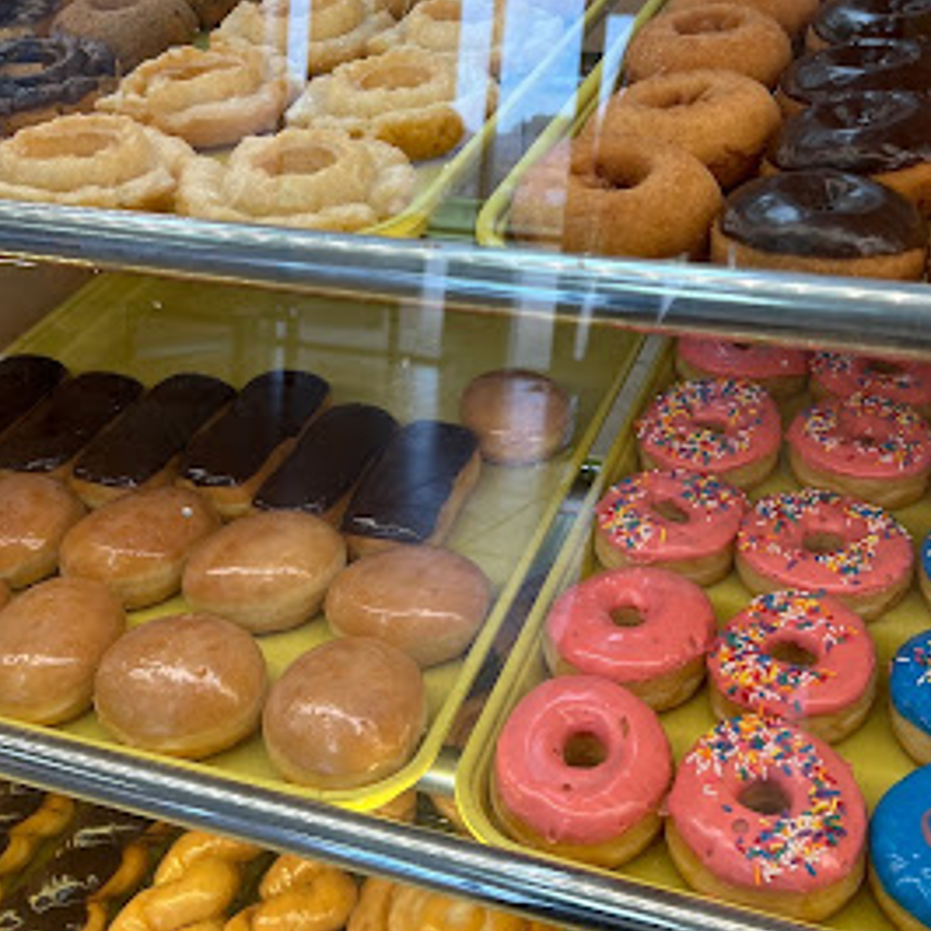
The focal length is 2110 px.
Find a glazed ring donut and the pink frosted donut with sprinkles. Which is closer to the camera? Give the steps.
Glazed ring donut: at (691, 120), depth ≈ 93.1 cm
Pink frosted donut with sprinkles: at (768, 820), depth ≈ 82.7 cm
Depths: 82.7 < 93.1
Closer to the camera: pink frosted donut with sprinkles
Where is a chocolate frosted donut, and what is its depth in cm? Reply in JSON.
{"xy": [820, 225], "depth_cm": 81.3}
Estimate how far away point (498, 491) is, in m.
1.05
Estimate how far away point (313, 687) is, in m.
0.91
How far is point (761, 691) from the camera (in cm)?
88.5
